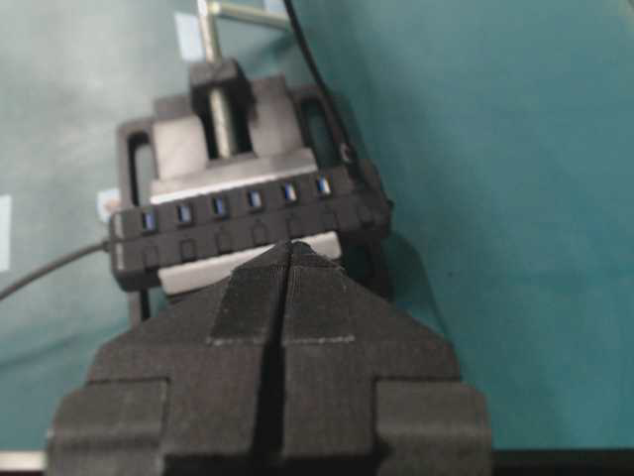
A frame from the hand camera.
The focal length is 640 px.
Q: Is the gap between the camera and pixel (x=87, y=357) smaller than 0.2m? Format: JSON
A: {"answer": false}
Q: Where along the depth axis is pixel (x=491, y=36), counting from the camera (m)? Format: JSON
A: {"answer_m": 0.51}
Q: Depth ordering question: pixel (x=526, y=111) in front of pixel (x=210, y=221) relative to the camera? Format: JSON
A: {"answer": false}
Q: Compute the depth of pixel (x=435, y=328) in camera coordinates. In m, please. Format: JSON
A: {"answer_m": 0.39}
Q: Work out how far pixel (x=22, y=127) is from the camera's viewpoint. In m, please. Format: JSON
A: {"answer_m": 0.49}
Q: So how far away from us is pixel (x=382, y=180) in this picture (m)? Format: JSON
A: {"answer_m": 0.45}
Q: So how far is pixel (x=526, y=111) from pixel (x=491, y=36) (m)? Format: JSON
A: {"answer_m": 0.08}
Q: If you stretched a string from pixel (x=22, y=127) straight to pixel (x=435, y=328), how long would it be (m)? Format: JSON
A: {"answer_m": 0.34}
